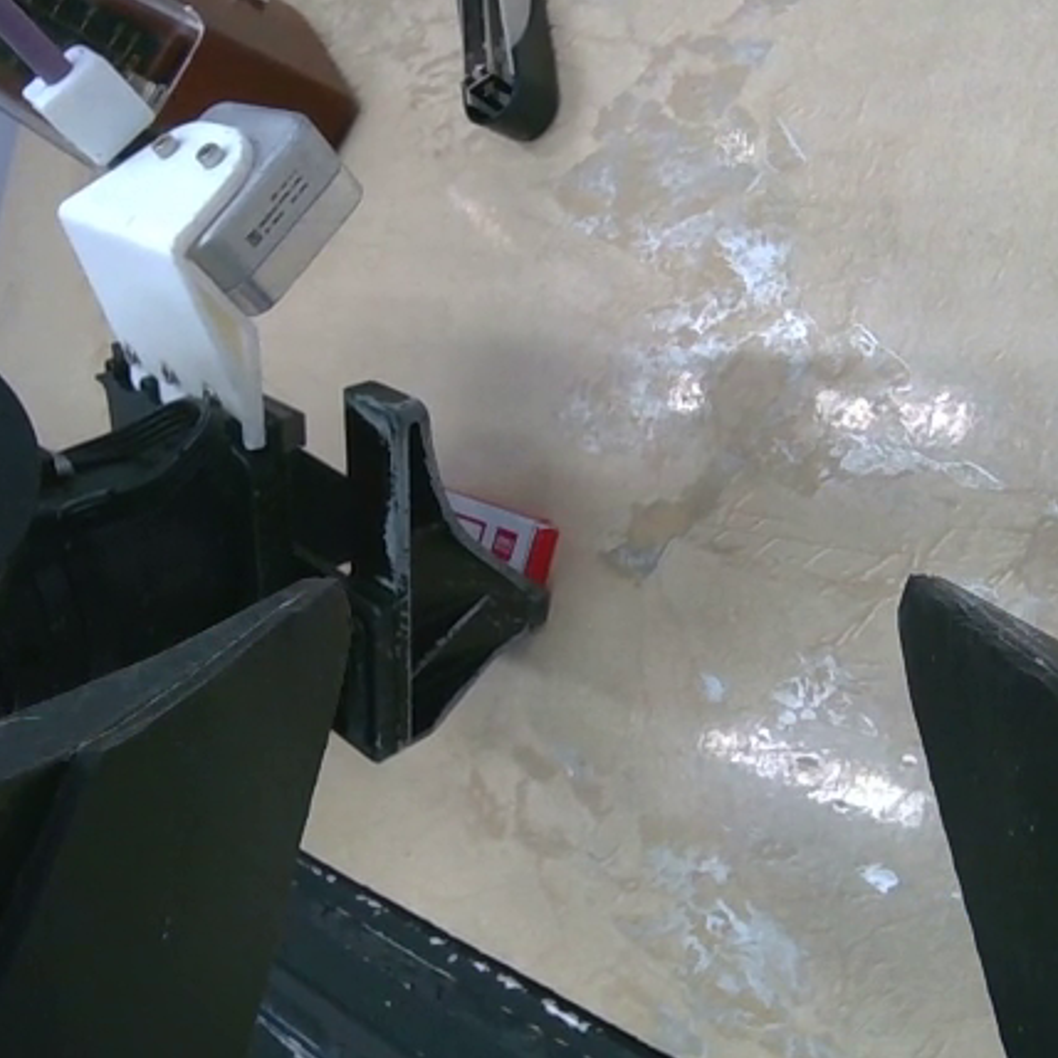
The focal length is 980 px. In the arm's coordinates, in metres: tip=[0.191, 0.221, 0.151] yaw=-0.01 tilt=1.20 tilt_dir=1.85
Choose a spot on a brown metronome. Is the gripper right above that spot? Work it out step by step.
Brown metronome: at (181, 25)
Spot straight below the gripper: (928, 647)
Gap right in the image ≈ -0.238 m
Gap up in the image ≈ 0.239 m
Image right, in the arm's axes = (cos(yaw), sin(yaw)) = (cos(-0.01), sin(-0.01)) = (1.000, -0.010)
Image up, in the arm's axes = (-sin(yaw), cos(yaw)) = (0.010, 1.000)
Move = gap right * image right + gap up * image up = -0.238 * (1.000, -0.010) + 0.239 * (0.010, 1.000) = (-0.236, 0.241) m
New position = tip + move = (0.191, 0.221) + (-0.236, 0.241) = (-0.045, 0.462) m
Length of the move = sqrt((-0.236)^2 + 0.241^2) = 0.337 m
Lined up (within 0.02 m)? 0.337 >= 0.02, so no
